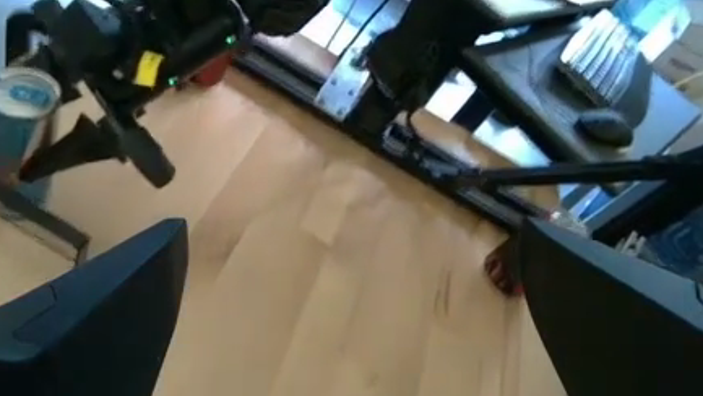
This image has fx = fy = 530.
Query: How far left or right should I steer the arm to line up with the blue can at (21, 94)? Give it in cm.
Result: 20.6 to the left
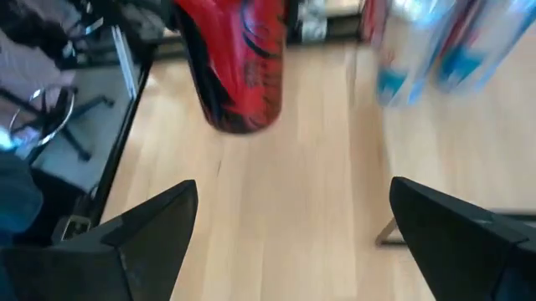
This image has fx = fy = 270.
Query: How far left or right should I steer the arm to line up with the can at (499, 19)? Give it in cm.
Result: 18.8 to the right
